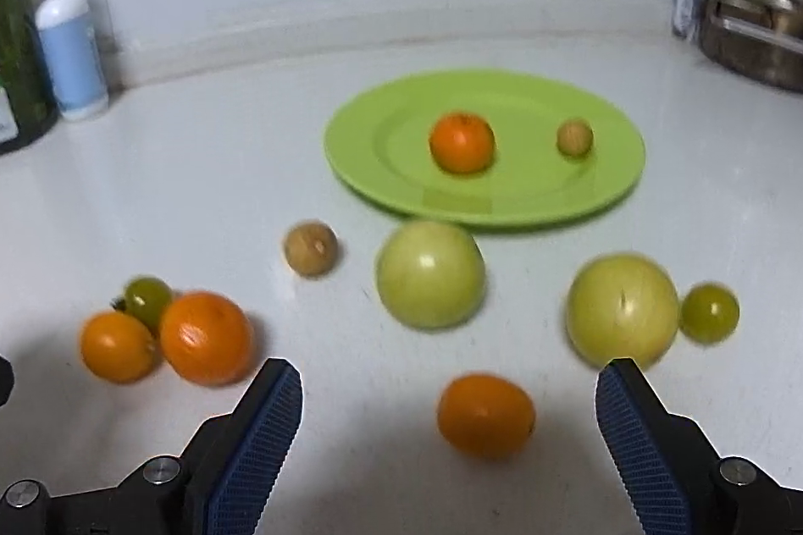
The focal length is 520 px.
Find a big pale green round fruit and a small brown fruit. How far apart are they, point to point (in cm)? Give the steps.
Big pale green round fruit: at (429, 266), depth ≈ 21.6 cm
Small brown fruit: at (312, 246), depth ≈ 25.2 cm
Difference in the image plane ≈ 6.0 cm
Depth difference = 25.2 - 21.6 = 3.6 cm
Distance = √(difference in the image plane² + depth difference²) = √(6.0² + 3.6²) = 7.0 cm
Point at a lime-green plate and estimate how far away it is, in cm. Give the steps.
Location: (378, 151)
Edge pixels: (325, 148), (644, 148)
Size in the image = 644 - 325 = 319 px
Actual size ≈ 21.5 cm
Depth = focal length · actual size / size in the image = 520 · 21.5 / 319 = 35.0 cm
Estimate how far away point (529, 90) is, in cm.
42.5
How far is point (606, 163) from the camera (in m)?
0.332
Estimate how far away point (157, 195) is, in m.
0.328
